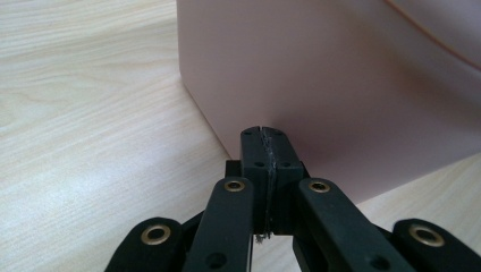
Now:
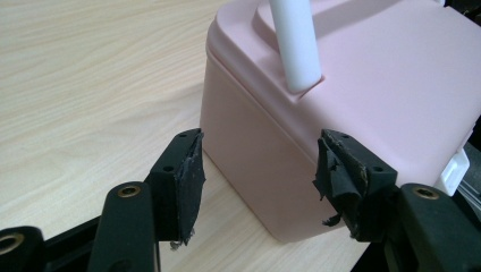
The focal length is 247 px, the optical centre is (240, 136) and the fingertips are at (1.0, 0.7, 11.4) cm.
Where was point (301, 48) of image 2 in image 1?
out of view
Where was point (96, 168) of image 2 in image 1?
[62, 119]
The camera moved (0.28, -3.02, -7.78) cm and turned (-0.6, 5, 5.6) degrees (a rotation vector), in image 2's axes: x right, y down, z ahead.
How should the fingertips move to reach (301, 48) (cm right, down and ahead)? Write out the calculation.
Match in image 1: out of view, so can't triangulate
Estimated depth ≈ 11.7 cm
Right of the camera = (x - centre x) × depth / focal length = (301 - 240) × 11.7 / 247 = 2.9 cm
Down from the camera = (y - centre y) × depth / focal length = (48 - 136) × 11.7 / 247 = -4.2 cm
From the fingertips = (right, down, depth) - fingertips = (2.9, -4.2, 11.7) - (1.0, 0.7, 11.4) = (1.9, -4.9, 0.3) cm
Between the fingers? no
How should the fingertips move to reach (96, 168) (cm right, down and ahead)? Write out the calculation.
Match in image 1: (62, 119)
Lens distortion: small
Corrected for the turn = (62, 119) rotated by (0.6, -5, -5.6) degrees = (26, 135)
Parallax in x = 26 - 96 = -70 px
Pixels from centre = 26 - 240 = -214 px
Depth = (focal length × move right - pixels from centre × move ahead) / parallax = (247 × 0.28 - (-214) × (-7.78)) / (-70) = (69.16 - 1664.92) / (-70) = -1595.76 / (-70) = 22.8 cm
Right of the camera = (x - centre x) × depth / focal length = (96 - 240) × 22.8 / 247 = -13.3 cm
Down from the camera = (y - centre y) × depth / focal length = (168 - 136) × 22.8 / 247 = 3.0 cm
From the fingertips = (right, down, depth) - fingertips = (-13.3, 3.0, 22.8) - (1.0, 0.7, 11.4) = (-14.3, 2.3, 11.4) cm
Between the fingers? no
